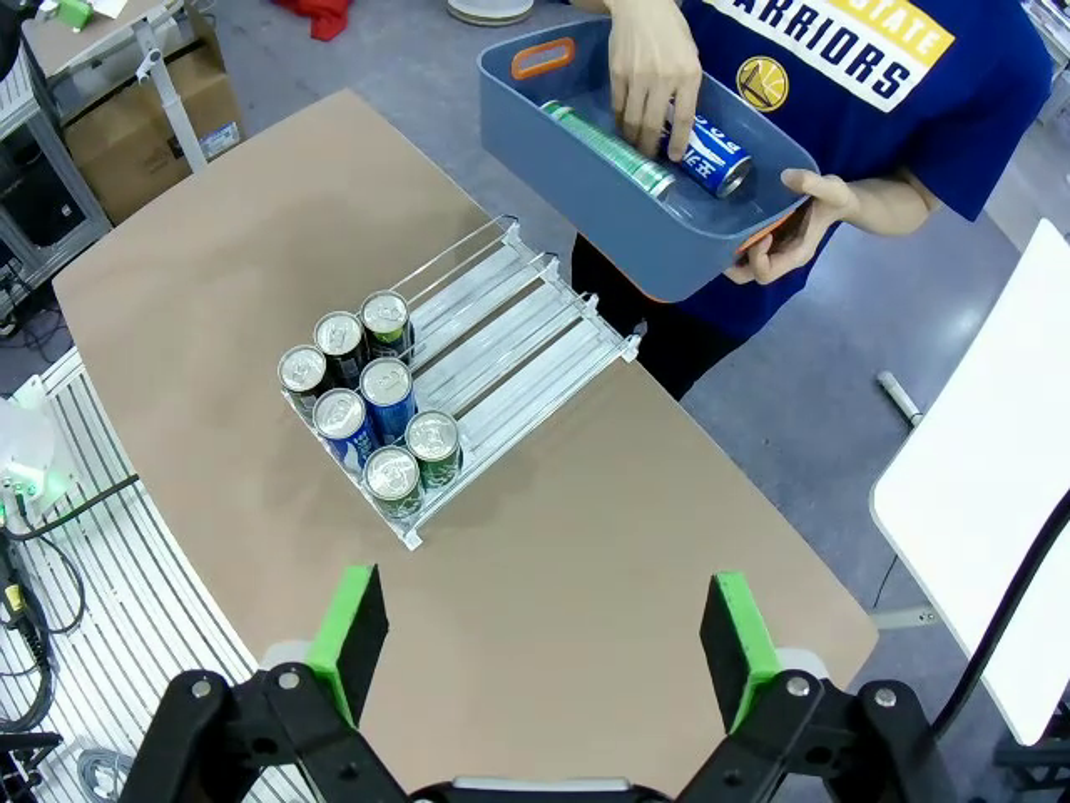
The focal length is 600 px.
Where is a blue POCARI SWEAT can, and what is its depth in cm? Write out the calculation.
Position in the image: (340, 417)
Opposite edges: (328, 443), (366, 415)
Size in pixels = √((366 - 328)² + (443 - 415)²) = 47 px
Actual size ≈ 4.6 cm
Depth = focal length × actual size / size in pixels = 600 × 4.6 / 47 = 58.7 cm
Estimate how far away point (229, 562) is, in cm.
62.5
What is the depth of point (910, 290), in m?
2.08
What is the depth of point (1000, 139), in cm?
41.4
